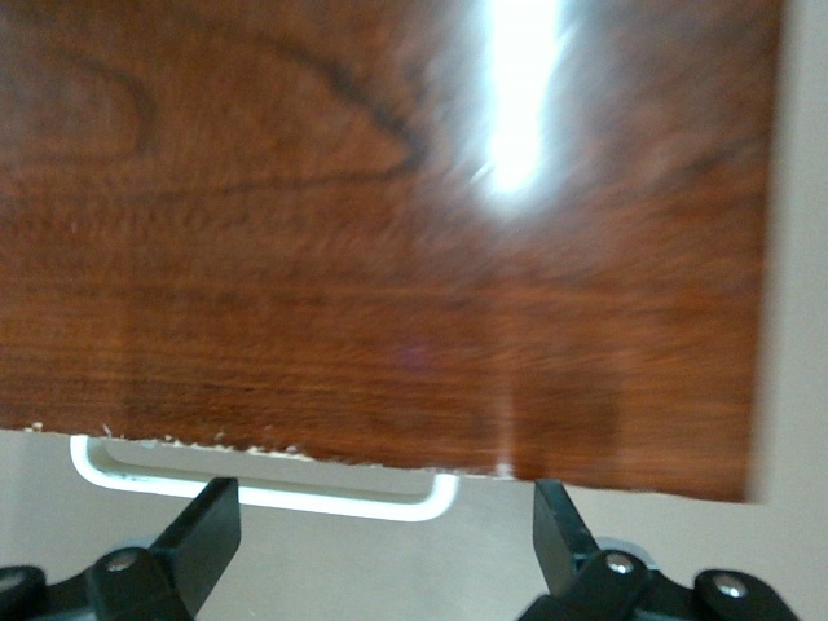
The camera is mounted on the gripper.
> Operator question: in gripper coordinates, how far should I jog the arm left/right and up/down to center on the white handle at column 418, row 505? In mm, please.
Move 10 mm to the right and 27 mm down.
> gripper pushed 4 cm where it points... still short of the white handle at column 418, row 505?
yes
